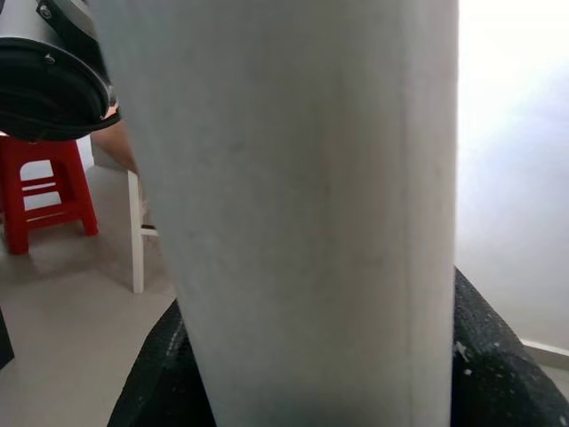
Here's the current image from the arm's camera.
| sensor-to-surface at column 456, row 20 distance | 5.7 cm |
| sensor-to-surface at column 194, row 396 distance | 6.1 cm |
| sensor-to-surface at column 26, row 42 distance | 19.0 cm |
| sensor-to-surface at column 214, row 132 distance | 5.5 cm |
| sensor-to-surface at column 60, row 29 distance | 20.4 cm |
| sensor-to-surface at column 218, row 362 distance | 6.0 cm |
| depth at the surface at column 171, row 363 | 6.1 cm |
